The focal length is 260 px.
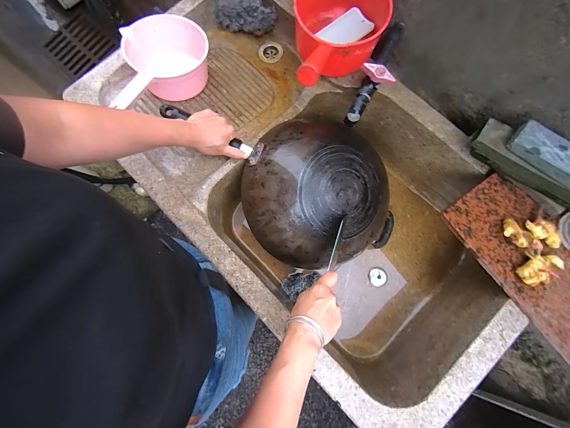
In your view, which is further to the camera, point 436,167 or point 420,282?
point 420,282

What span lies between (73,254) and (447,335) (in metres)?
0.625

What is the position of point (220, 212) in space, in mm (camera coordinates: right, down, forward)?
(-153, -4, 623)

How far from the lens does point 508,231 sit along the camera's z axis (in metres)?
0.463

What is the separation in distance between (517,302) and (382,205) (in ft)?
0.940

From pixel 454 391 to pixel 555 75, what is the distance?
1.713 ft

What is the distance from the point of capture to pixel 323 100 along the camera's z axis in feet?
2.002

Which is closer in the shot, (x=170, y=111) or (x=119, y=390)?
(x=119, y=390)

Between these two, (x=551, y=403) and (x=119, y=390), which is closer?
(x=119, y=390)

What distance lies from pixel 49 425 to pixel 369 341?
0.698 m

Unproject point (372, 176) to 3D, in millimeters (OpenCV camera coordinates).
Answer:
(179, -76, 542)

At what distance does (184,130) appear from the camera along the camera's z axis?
47.1 cm

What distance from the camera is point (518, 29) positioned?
39.0 centimetres

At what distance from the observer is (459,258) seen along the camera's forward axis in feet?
2.255

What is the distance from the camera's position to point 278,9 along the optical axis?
2.125ft

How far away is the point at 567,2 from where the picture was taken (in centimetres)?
32.9

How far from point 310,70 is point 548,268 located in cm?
52.4

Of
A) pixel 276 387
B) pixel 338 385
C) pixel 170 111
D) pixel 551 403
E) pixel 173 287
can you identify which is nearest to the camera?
pixel 173 287

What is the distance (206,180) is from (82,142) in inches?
9.01

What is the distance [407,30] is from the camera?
53.8 centimetres

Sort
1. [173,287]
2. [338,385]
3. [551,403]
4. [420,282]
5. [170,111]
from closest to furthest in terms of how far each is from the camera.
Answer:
[173,287] < [338,385] < [170,111] < [420,282] < [551,403]

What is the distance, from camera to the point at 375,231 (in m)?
0.585

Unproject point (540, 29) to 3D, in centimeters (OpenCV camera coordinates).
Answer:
(35.7, -25.7, 36.8)
